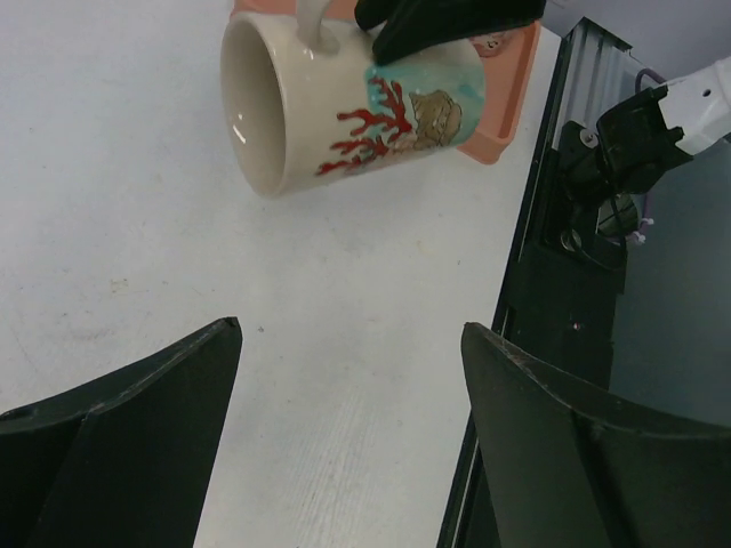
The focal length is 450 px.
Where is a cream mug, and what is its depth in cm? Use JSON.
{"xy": [318, 117], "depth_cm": 20.9}
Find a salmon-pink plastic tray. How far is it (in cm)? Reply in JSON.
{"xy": [506, 69], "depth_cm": 58.1}
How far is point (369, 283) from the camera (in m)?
0.451
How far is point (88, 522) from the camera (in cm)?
7.3
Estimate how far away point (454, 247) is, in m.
0.494
